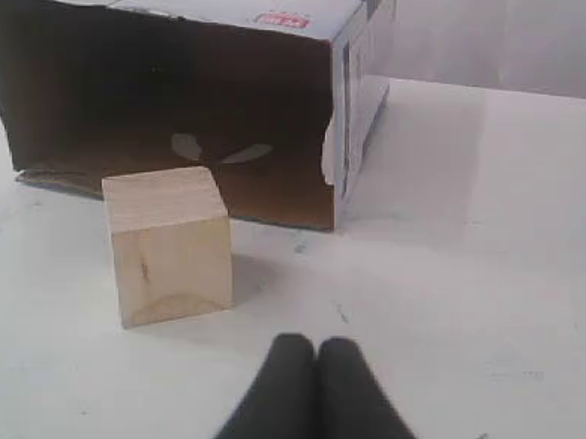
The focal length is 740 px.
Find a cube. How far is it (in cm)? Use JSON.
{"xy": [170, 226], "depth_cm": 37.4}
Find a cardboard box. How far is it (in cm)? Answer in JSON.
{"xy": [146, 51], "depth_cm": 45.7}
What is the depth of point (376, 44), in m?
0.544
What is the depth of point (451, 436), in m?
0.336
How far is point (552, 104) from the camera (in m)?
0.669
